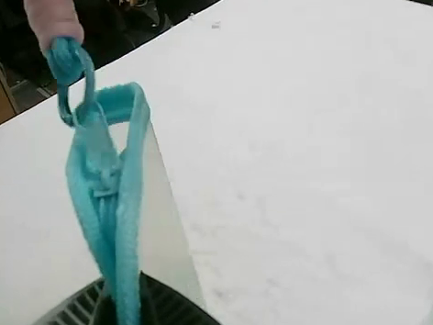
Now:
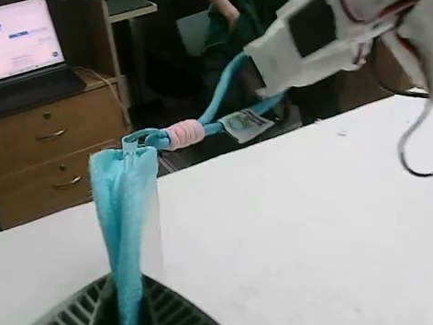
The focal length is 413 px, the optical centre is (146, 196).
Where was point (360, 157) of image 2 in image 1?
[239, 48]
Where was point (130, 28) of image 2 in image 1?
out of view
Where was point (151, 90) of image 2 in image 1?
[12, 12]
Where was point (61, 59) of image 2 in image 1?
out of view
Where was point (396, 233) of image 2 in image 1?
[284, 120]
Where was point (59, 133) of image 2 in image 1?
out of view
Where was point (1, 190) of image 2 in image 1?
out of view
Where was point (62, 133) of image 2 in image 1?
out of view
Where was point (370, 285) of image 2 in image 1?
[268, 177]
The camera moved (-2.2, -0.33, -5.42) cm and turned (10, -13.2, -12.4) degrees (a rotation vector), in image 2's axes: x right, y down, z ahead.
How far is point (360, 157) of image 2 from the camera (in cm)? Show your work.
In image 1: (239, 48)
Lens distortion: small
Without the rotation = (239, 48) rotated by (-10, 13.2, 12.4) degrees = (364, 150)
Disparity in y = 150 - 157 = -7 px, too small to triangulate
Depth ~ 62.7 cm
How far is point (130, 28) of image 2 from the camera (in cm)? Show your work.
In image 1: out of view, so can't triangulate
Depth ~ 198.3 cm
